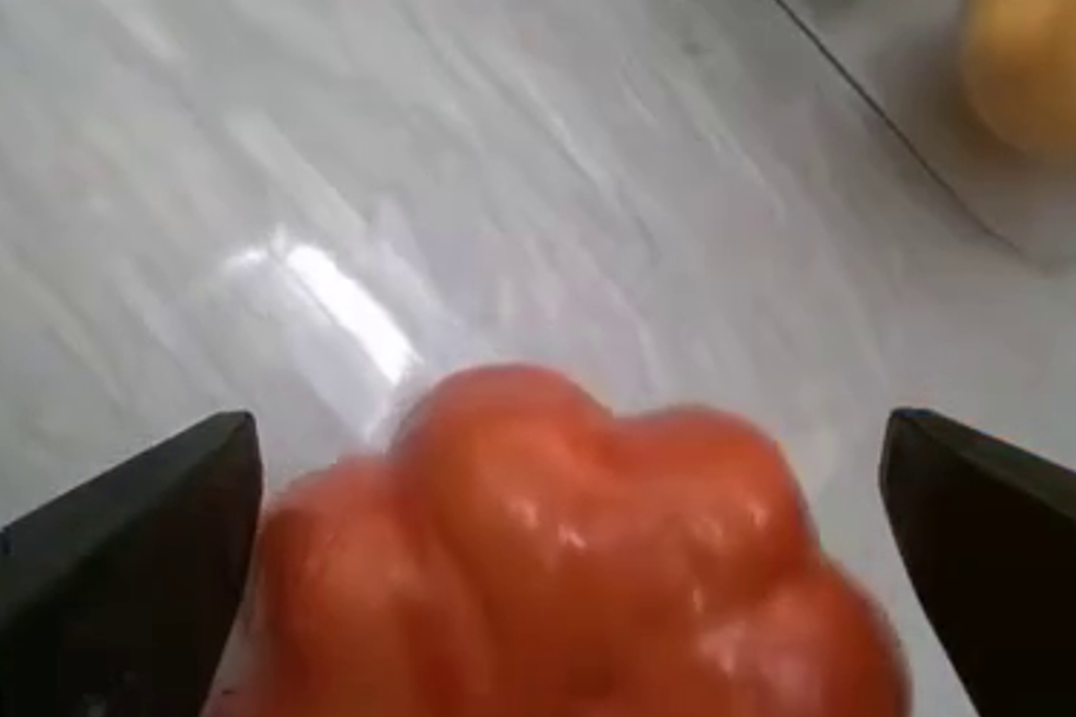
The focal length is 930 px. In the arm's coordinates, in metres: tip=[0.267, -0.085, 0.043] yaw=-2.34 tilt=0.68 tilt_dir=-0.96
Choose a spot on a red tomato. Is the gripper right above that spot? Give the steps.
Red tomato: at (568, 632)
Where the gripper would land: (575, 458)
Offset right in the picture ~ -0.004 m
Offset up in the picture ~ -0.019 m
Picture right, in the arm's axes = (cos(yaw), sin(yaw)) = (cos(-2.34), sin(-2.34)) = (-0.696, -0.718)
Picture up, in the arm's axes = (-sin(yaw), cos(yaw)) = (0.718, -0.696)
Move = offset right * picture right + offset up * picture up = -0.004 * (-0.696, -0.718) + (-0.019) * (0.718, -0.696) = (-0.011, 0.016) m
Target = tip + move = (0.267, -0.085) + (-0.011, 0.016) = (0.256, -0.069) m
Length of the move = sqrt((-0.011)**2 + 0.016**2) = 0.019 m
Lined up (within 0.02 m)? 0.019 < 0.02, so yes
